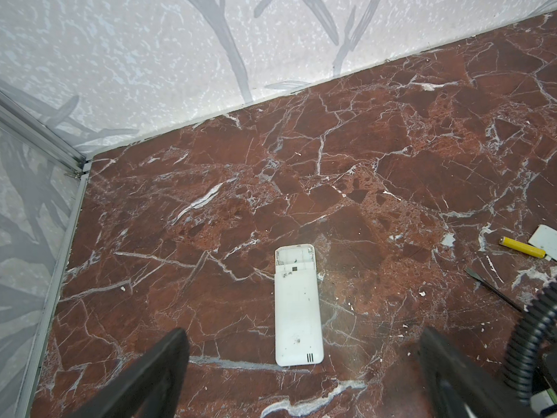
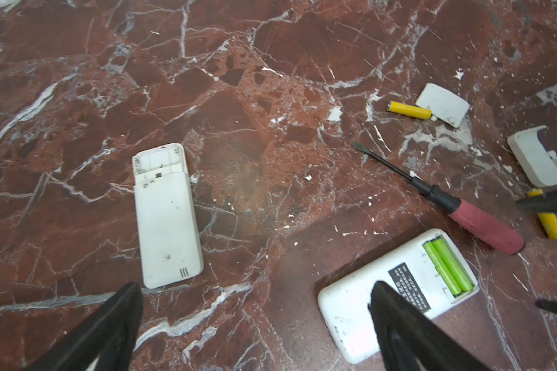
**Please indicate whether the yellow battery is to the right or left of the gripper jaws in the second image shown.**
right

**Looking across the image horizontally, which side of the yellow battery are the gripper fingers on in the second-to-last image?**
left

